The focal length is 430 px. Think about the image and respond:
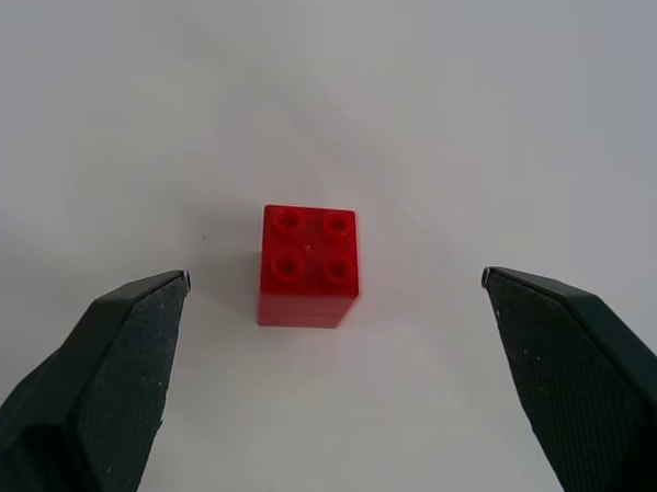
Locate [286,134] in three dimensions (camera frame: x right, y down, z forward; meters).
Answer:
(-0.018, -0.049, 0.187)

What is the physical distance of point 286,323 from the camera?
14.9cm

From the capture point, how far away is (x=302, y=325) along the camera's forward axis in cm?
15.3

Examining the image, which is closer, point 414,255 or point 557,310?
point 557,310

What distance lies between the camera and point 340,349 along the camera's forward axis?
0.153 meters

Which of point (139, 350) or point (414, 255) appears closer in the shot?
point (139, 350)

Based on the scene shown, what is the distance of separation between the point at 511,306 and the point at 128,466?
0.078 meters

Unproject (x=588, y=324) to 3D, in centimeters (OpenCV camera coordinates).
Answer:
(4.1, 1.3, 6.9)

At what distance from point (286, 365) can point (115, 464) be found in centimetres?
8.7

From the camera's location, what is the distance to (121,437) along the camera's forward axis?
0.066 m

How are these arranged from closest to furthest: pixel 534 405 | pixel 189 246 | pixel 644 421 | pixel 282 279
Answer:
pixel 644 421 → pixel 534 405 → pixel 282 279 → pixel 189 246

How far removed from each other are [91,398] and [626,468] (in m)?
0.076

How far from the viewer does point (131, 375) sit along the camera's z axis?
7.0 cm

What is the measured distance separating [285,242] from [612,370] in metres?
0.088

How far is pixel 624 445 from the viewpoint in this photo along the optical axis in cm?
6.1

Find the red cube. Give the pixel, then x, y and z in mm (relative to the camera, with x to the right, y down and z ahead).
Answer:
(308, 265), at (-6, 6, 127)

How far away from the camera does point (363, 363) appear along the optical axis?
15.2 cm

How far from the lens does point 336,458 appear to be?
14.0 centimetres
